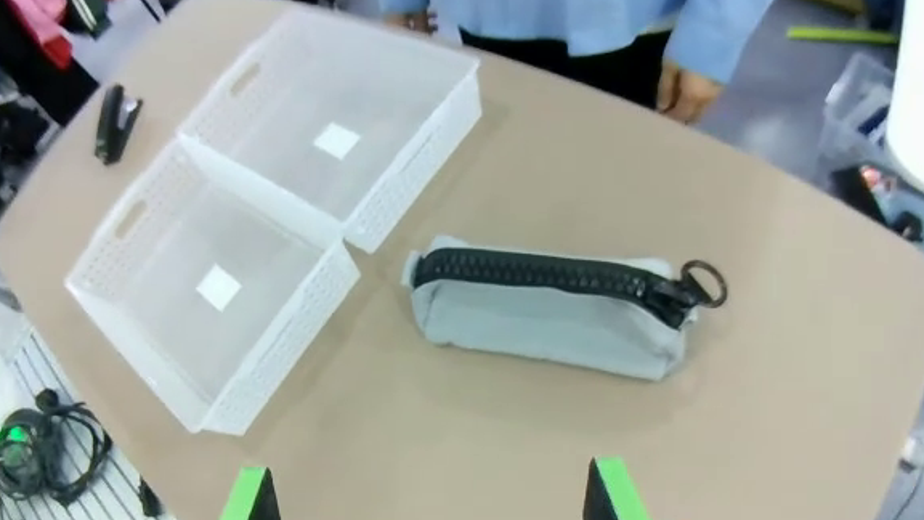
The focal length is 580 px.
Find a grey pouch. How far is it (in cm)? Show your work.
Location: (599, 336)
Edge pixels: (411, 295), (693, 322)
Size in the image = sqrt((693 - 411)**2 + (322 - 295)**2) = 283 px
Actual size ~ 22.1 cm
Depth = focal length * actual size / size in the image = 580 * 22.1 / 283 = 45.3 cm
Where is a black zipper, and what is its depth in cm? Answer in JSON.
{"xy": [669, 299], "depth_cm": 38.1}
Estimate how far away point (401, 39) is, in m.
0.567
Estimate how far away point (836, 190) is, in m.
0.906
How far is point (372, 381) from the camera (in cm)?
51.0
